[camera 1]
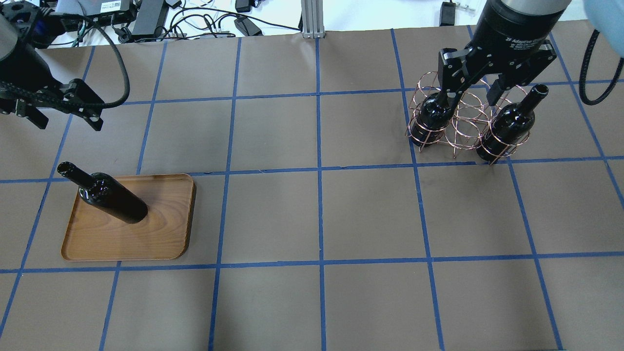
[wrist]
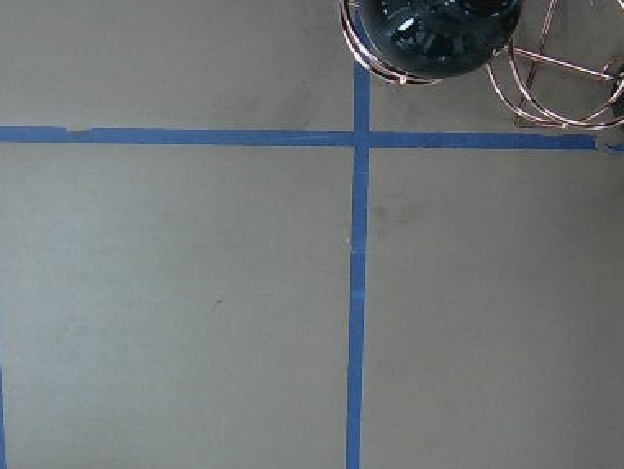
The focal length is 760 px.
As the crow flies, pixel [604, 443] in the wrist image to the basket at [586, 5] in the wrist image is 11.7 inches.
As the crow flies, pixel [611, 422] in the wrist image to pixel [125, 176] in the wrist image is 14.6 inches.
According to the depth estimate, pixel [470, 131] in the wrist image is 19.4 inches from the camera.
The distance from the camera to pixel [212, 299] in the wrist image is 20.2 inches.
